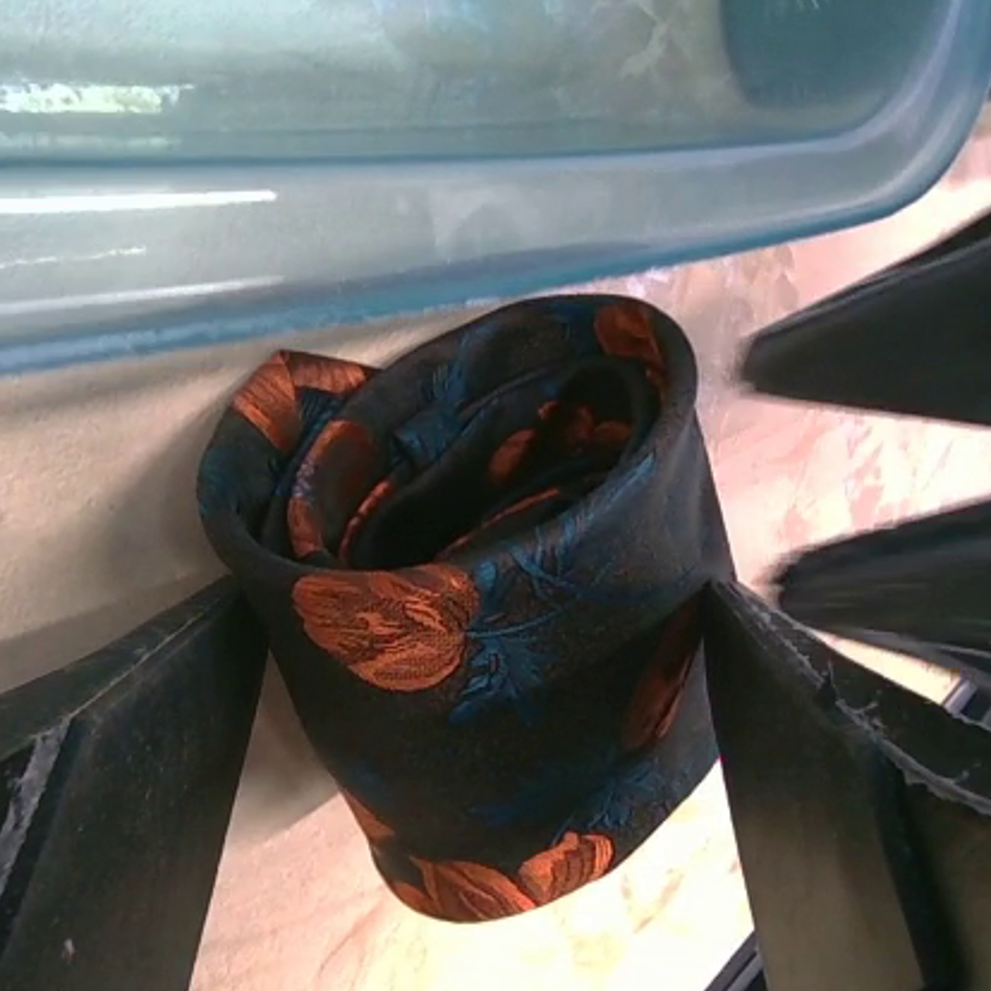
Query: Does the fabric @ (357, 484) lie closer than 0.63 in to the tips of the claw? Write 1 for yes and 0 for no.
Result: 0
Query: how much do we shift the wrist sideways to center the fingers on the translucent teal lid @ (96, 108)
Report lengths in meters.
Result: 0.054 to the left
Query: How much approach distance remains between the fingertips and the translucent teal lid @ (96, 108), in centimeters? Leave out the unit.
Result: 4.4
